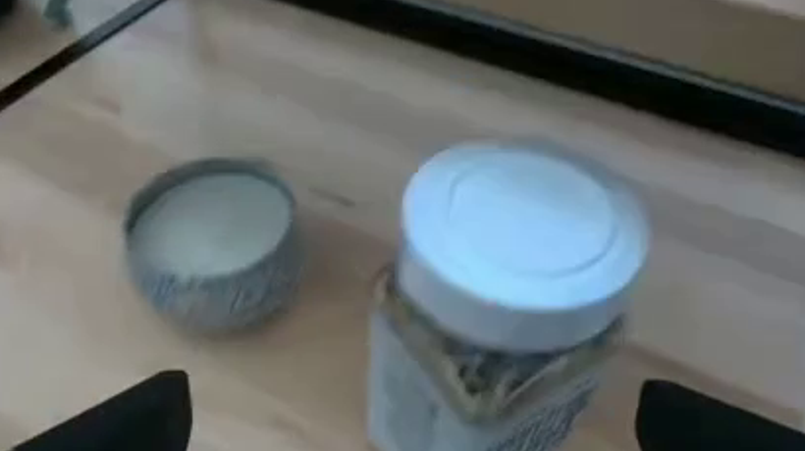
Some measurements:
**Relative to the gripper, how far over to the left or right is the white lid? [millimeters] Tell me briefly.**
Close to 18 millimeters to the right.

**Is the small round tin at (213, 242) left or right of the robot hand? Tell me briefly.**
Should be left.

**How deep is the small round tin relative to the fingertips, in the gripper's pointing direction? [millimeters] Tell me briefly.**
That'd be 110 millimeters.

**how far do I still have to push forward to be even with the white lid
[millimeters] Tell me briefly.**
Approx. 9 millimeters.

